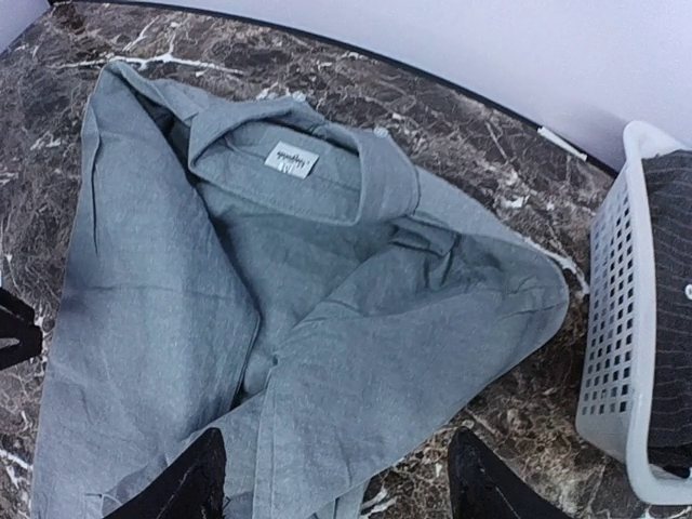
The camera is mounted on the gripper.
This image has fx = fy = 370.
| TCP lateral offset to the white basket @ (611, 324) (cm; count right as positive) | 18.9 |
| forward gap from the fingertips along the gripper's pointing direction to the white basket @ (611, 324) (cm) | 10.4 |
